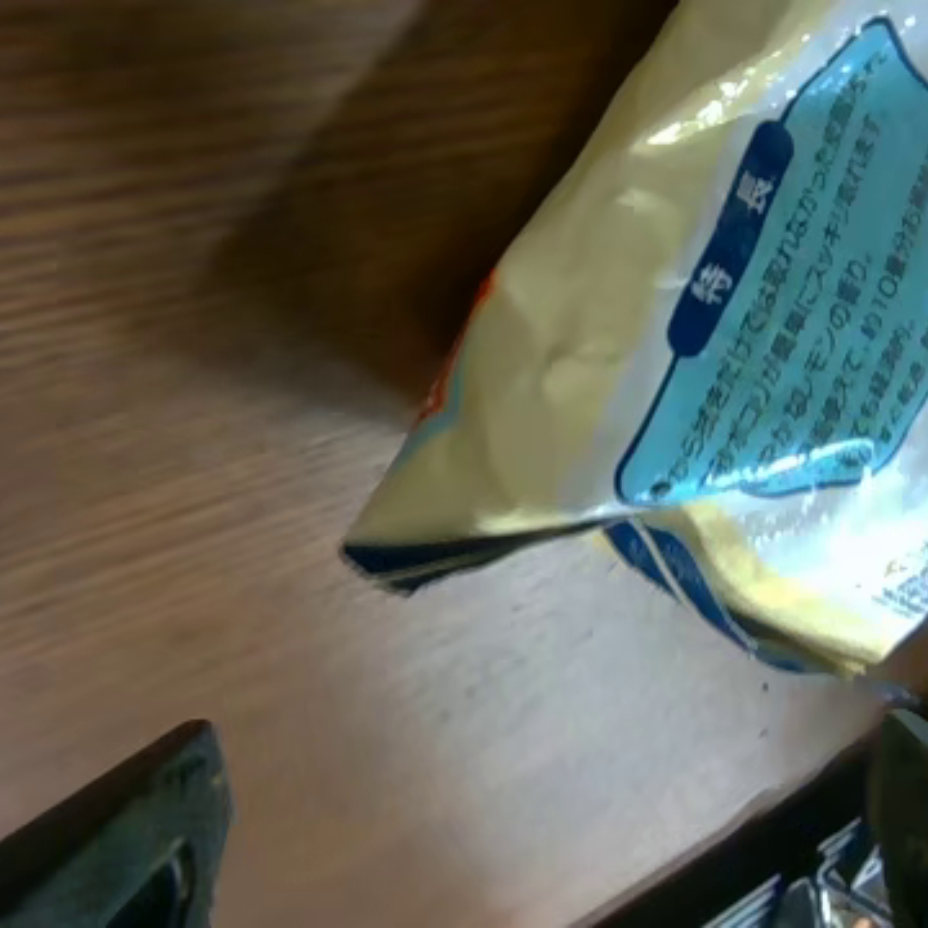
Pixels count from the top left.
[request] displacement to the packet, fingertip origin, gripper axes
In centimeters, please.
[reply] 3.5 to the right, 4.9 up and 2.4 forward
